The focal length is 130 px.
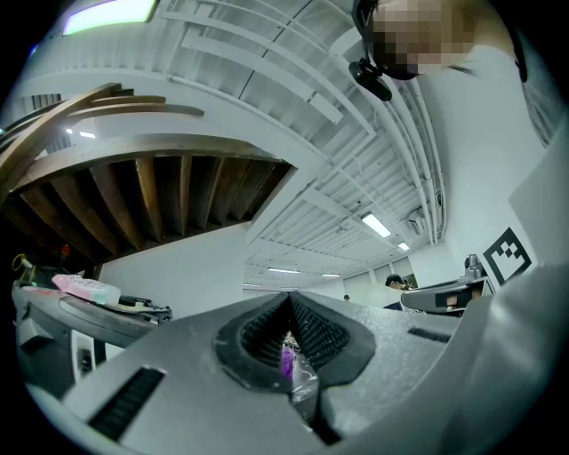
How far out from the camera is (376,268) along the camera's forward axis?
5.11 meters

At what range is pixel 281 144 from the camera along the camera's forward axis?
1069mm

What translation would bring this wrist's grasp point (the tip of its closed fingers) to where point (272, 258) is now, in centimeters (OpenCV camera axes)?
(-40.5, 89.2, 378.6)

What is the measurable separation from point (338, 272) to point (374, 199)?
4142 millimetres

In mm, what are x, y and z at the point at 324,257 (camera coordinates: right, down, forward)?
(1212, 966, 4025)

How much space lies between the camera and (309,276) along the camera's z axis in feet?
17.85

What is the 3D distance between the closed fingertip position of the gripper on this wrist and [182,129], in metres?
1.15

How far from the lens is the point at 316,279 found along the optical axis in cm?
585.2

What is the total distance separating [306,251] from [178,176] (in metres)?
3.24

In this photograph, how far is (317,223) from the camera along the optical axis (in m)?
2.60

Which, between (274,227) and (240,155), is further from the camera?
(274,227)

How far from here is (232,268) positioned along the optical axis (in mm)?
1812

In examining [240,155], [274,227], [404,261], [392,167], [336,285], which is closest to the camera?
[240,155]

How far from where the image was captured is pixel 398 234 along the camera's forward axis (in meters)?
3.23

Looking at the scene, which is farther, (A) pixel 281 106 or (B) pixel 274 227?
(B) pixel 274 227

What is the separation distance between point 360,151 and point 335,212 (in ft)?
3.13

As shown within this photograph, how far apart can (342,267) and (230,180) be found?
5301 mm

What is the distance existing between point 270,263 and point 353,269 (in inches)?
142.04

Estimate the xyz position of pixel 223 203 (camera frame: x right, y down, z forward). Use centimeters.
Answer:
(-72.9, -27.2, 147.6)

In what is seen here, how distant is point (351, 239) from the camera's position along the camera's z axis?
3190mm

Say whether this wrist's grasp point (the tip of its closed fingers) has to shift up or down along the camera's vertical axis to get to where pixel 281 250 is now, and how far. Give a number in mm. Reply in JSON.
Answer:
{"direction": "down", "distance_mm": 570}

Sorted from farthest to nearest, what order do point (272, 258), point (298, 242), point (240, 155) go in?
point (272, 258)
point (298, 242)
point (240, 155)

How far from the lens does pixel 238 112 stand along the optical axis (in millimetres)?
807

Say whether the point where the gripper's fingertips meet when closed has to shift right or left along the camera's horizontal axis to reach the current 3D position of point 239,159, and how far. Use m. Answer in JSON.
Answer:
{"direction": "left", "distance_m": 0.404}

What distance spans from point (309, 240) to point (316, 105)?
269.2 cm

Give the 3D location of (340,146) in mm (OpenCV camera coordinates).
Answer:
(528, -772, 1127)

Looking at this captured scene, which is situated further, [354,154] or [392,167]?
[392,167]
